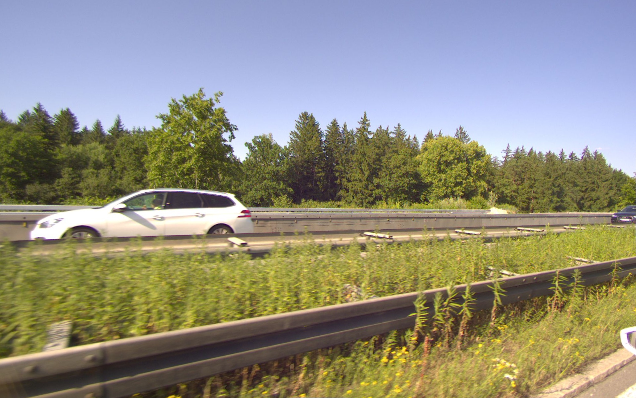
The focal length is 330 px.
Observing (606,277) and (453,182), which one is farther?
(453,182)

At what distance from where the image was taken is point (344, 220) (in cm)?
1302

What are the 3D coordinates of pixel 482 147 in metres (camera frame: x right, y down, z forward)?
(34.99, -11.13, 70.42)

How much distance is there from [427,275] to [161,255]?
7.77 feet

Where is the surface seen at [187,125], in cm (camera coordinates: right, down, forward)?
(-758, -418, 1865)

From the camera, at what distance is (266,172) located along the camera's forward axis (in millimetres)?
69090

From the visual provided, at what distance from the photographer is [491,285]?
302cm

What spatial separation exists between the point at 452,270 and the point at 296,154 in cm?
7460

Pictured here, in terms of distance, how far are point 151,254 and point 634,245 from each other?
7.78 metres

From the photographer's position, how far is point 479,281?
121 inches

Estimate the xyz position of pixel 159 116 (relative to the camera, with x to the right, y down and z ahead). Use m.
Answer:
(-8.79, -4.45, 17.79)

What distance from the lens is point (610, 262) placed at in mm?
4649

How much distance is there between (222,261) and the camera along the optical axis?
9.14 ft

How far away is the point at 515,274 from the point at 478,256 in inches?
15.0

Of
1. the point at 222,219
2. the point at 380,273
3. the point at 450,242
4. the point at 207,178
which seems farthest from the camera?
the point at 207,178

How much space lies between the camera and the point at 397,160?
6917cm

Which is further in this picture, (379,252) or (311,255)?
(379,252)

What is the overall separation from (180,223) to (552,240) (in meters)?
7.22

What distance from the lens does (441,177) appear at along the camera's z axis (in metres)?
65.9

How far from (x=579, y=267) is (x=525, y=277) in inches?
48.8

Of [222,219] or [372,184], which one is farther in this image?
[372,184]

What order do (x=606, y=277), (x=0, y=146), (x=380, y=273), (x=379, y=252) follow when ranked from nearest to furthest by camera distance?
(x=380, y=273) < (x=379, y=252) < (x=606, y=277) < (x=0, y=146)

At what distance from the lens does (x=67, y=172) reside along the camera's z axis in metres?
60.6
